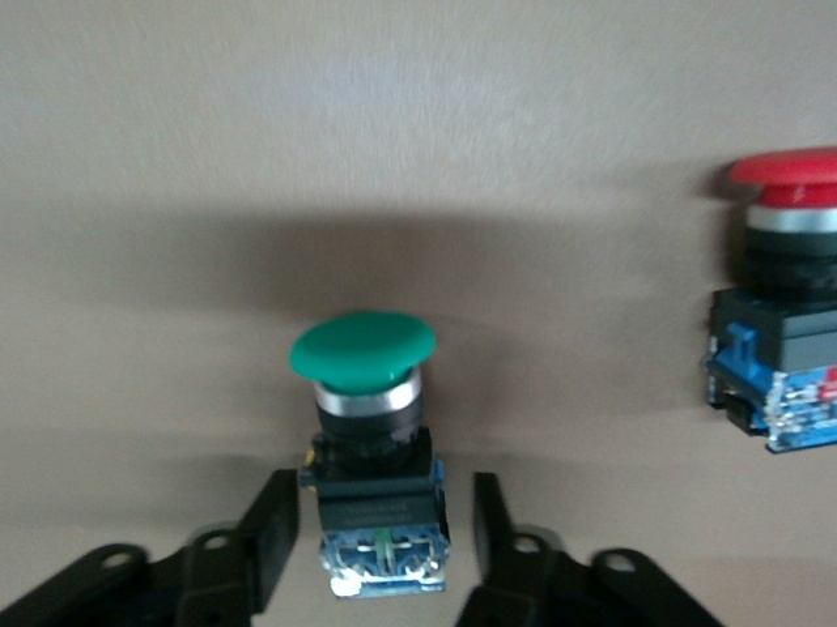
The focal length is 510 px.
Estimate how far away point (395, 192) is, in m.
0.143
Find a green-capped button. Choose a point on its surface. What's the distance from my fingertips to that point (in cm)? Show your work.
Where the fingertips would meet: at (388, 499), depth: about 16.4 cm
Green-capped button: at (358, 353), depth: about 13.0 cm
Forward = object depth - fingertip depth = 13.0 - 16.4 = -3.4 cm
Right of the fingertips: about -0.5 cm
Down from the fingertips: about -5.0 cm
Total distance = sqrt(forward^2 + right^2 + down^2) = sqrt((-3.4)^2 + (-0.5)^2 + (-5.0)^2) = 6.1 cm
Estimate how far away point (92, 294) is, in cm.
14.9
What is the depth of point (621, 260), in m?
0.148
